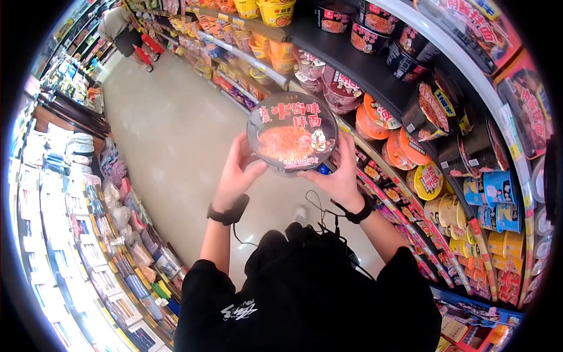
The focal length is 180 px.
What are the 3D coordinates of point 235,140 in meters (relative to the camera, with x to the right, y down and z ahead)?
(-0.089, -0.070, 0.316)

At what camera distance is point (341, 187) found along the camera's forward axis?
11.88 inches

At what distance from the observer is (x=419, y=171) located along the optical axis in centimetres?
52.0

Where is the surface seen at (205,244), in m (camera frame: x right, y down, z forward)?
(-0.167, 0.137, 0.337)

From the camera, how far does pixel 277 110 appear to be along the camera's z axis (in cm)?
29.0

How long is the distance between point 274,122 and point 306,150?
70mm

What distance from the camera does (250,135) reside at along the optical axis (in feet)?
0.91

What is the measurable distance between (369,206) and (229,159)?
275 millimetres

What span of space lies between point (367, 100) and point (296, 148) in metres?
0.34

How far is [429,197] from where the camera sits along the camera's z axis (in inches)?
20.12

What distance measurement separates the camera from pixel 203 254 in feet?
1.10

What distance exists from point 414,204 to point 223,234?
0.74m

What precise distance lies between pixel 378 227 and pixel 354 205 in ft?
0.25

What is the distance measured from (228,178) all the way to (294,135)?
13.9 centimetres

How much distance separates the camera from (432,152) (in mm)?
386

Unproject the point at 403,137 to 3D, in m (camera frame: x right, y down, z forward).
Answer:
(0.356, -0.124, 0.442)

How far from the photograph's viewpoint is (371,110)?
45.8cm

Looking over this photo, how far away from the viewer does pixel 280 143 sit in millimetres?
275
